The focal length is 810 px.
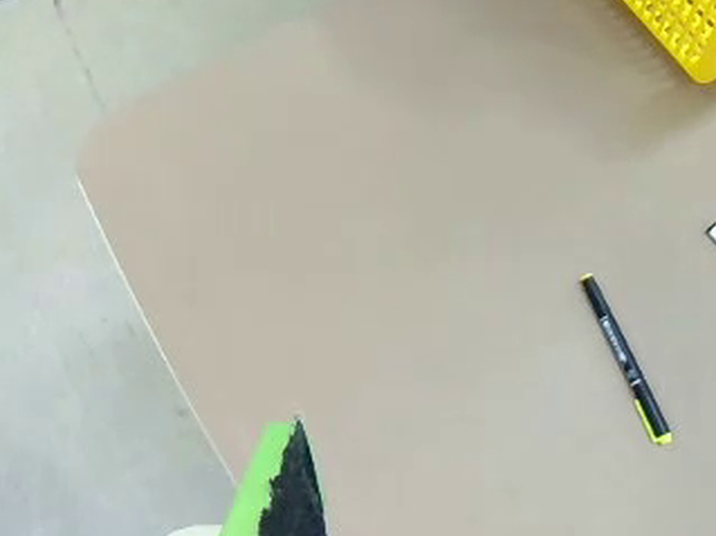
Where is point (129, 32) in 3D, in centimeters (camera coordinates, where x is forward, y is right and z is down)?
(172.9, -52.6, -51.2)

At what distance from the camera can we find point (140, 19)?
5.710 ft

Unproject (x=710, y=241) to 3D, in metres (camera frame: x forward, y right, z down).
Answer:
(0.584, 0.270, -0.017)

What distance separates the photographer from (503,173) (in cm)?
60.8

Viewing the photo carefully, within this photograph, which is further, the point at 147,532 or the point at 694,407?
the point at 147,532

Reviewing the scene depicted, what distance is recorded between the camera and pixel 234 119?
632 mm

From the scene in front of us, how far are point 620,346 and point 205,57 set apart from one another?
4.448 feet

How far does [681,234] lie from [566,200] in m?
0.094

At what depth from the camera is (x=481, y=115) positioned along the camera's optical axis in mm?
625

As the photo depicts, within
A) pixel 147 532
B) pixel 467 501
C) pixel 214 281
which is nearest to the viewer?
pixel 467 501

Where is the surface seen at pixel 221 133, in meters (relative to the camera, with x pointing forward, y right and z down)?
(0.629, -0.109, -0.103)

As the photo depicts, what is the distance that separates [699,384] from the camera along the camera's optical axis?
21.61 inches

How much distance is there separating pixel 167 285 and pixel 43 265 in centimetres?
107.2

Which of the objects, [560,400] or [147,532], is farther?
[147,532]

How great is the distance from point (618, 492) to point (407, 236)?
0.238 meters

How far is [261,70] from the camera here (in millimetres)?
645

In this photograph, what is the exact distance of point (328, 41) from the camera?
652 millimetres

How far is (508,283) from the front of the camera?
0.580 metres

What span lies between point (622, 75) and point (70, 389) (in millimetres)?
1192

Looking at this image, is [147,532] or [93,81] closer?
[147,532]

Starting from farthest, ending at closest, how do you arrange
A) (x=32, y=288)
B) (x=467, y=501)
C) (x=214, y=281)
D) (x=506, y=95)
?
(x=32, y=288) → (x=506, y=95) → (x=214, y=281) → (x=467, y=501)

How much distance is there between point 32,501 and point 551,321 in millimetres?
1182

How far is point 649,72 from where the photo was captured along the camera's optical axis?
634 mm
